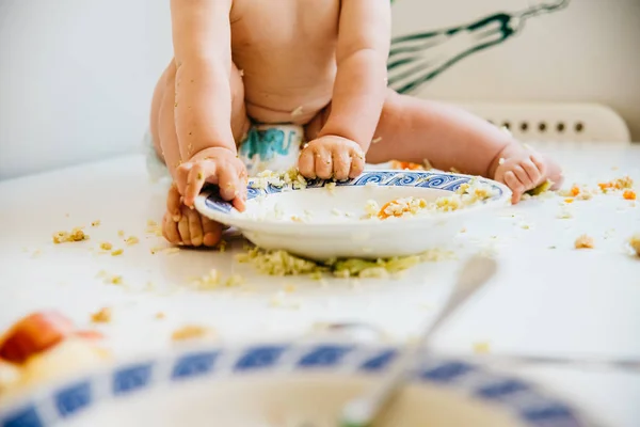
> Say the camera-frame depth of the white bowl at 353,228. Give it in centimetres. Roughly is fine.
roughly 78 centimetres
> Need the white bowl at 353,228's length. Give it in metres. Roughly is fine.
roughly 0.23 metres
